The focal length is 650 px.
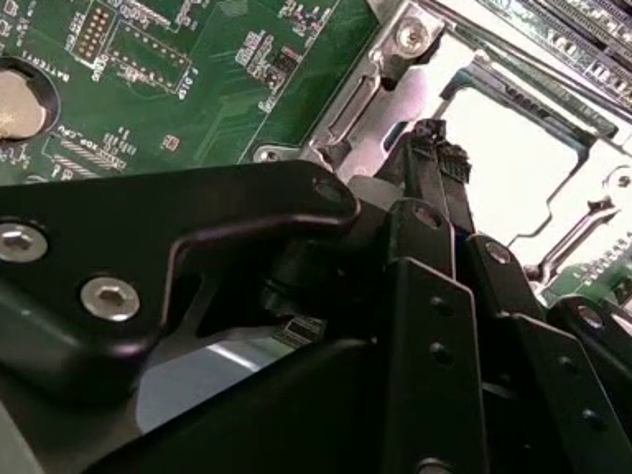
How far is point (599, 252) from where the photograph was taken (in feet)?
0.614

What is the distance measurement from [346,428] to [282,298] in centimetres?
3.6

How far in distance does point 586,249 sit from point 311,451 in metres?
0.140

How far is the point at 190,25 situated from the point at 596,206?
0.119m

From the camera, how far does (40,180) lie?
195 millimetres

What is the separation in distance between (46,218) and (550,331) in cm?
7.3

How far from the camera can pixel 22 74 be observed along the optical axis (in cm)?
17.3

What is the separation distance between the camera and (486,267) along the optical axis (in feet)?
0.381

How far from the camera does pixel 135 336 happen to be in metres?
0.071

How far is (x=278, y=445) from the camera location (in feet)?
0.233

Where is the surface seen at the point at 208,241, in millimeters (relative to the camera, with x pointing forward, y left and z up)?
(91, 14, 0)

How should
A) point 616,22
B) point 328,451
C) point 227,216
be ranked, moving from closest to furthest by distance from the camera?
point 328,451
point 227,216
point 616,22

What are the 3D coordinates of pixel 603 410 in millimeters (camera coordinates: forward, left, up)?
(85, -38, -23)

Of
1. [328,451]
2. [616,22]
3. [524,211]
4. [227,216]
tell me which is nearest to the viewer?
[328,451]

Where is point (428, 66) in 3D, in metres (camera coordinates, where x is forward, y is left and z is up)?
(0.156, -0.028, 0.042)

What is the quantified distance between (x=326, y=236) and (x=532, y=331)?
0.117 feet

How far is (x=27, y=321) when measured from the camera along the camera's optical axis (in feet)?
0.227

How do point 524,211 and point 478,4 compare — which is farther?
point 524,211

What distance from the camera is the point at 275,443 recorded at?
0.233 feet

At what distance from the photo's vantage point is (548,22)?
15.3 cm

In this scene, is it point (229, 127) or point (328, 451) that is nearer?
point (328, 451)

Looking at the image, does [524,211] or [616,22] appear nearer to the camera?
[616,22]
